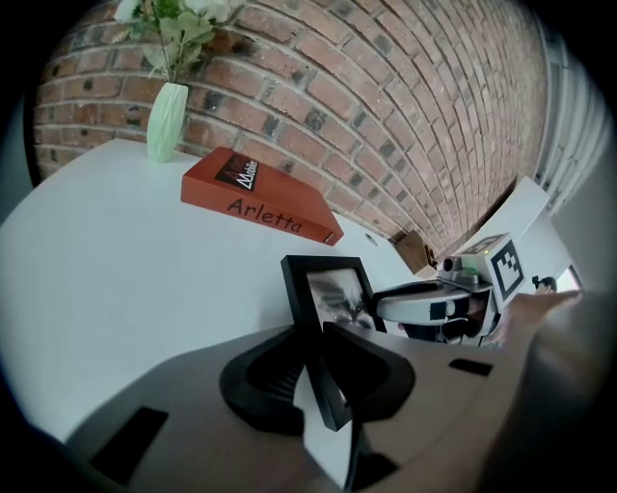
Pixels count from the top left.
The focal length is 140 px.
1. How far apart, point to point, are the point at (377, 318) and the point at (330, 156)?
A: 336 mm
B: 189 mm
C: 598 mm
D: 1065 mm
A
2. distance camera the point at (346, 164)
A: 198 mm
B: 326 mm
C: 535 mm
B
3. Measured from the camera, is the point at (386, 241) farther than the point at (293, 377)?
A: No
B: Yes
B
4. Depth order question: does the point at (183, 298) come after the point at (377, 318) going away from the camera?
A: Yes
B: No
B
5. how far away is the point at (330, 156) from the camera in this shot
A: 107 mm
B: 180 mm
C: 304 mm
C
